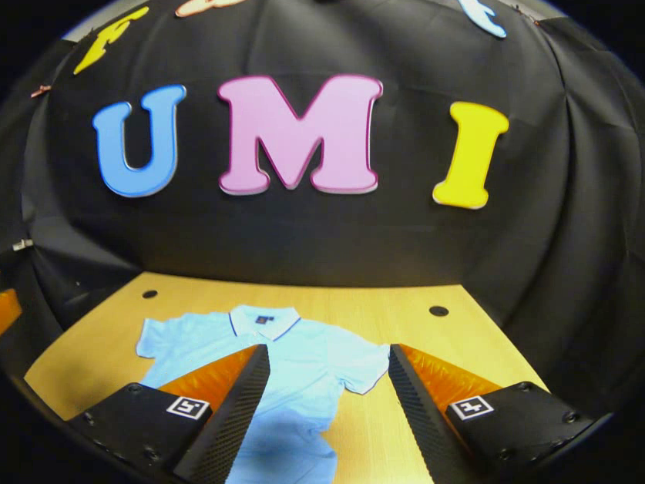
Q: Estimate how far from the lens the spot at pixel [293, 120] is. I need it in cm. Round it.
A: 49 cm.
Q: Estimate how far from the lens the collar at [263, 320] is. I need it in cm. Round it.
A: 55 cm.
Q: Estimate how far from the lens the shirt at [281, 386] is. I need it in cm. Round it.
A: 35 cm.
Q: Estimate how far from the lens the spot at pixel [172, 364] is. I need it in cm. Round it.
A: 36 cm.
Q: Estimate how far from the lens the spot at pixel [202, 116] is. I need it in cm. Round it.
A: 47 cm.
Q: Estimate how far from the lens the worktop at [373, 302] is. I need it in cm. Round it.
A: 62 cm.
